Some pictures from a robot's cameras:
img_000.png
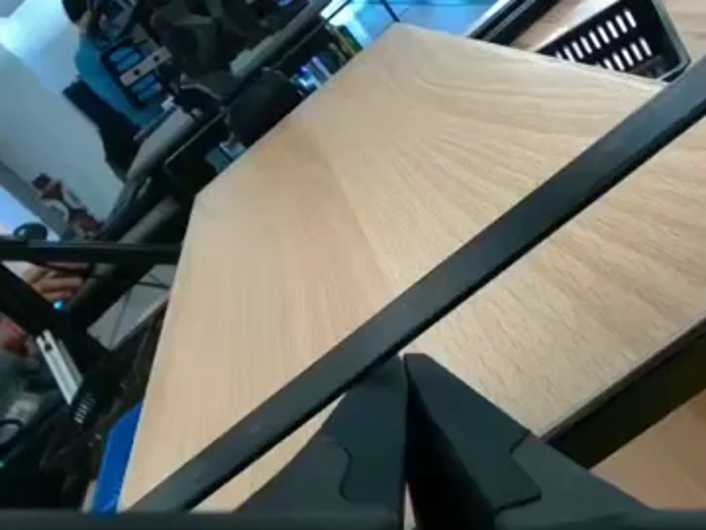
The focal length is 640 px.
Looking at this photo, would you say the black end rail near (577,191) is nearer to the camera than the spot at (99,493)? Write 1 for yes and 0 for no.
1
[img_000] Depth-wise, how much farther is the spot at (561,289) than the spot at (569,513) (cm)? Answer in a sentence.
Seen from the camera, the spot at (561,289) lies further off than the spot at (569,513) by about 8cm.
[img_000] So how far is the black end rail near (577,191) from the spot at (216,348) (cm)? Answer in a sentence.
The distance from the black end rail near (577,191) to the spot at (216,348) is 16cm.
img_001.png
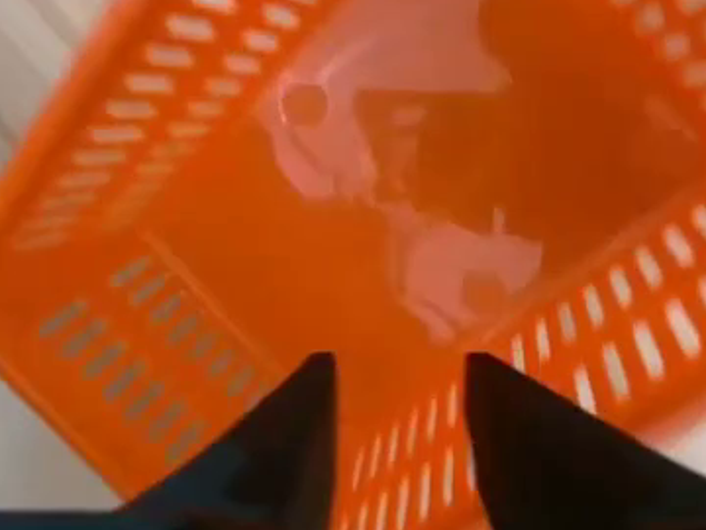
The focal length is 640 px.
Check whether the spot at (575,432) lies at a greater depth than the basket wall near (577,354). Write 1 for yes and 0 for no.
0
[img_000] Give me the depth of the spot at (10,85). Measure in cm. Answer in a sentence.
The spot at (10,85) is at a depth of 490cm.
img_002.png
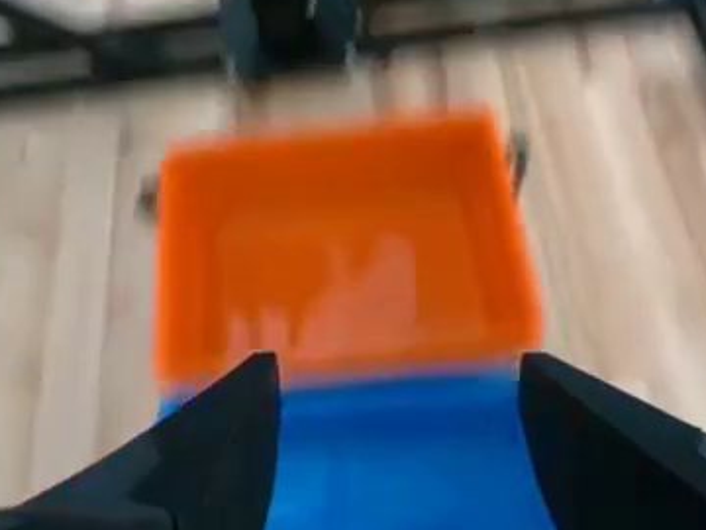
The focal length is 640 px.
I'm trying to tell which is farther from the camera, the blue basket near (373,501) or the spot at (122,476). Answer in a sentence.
Comparing how far the blue basket near (373,501) and the spot at (122,476) are from the camera, the farther is the blue basket near (373,501).
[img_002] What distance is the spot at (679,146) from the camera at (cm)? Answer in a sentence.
By my estimate, the spot at (679,146) is 53cm from the camera.
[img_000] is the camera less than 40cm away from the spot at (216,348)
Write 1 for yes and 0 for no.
1
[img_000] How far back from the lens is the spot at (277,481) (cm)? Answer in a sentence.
The distance between the lens and the spot at (277,481) is 6cm.
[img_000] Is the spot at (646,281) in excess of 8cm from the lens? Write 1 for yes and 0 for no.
1
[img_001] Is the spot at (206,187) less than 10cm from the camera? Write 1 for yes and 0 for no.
0
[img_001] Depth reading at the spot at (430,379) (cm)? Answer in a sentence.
The distance between the camera and the spot at (430,379) comes out to 17cm.
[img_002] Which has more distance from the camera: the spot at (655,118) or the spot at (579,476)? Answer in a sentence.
Measured from the camera, the farther of the spot at (579,476) and the spot at (655,118) is the spot at (655,118).
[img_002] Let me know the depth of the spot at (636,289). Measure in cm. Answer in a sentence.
In camera coordinates, the spot at (636,289) has a depth of 47cm.
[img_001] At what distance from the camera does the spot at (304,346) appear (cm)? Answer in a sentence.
The spot at (304,346) is at a depth of 19cm.
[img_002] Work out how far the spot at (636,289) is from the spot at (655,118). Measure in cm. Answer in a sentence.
From the spot at (636,289) to the spot at (655,118) it is 16cm.
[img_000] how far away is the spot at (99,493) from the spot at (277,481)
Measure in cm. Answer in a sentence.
The distance from the spot at (277,481) to the spot at (99,493) is 56cm.
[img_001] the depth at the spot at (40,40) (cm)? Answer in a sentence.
The spot at (40,40) is at a depth of 18cm.
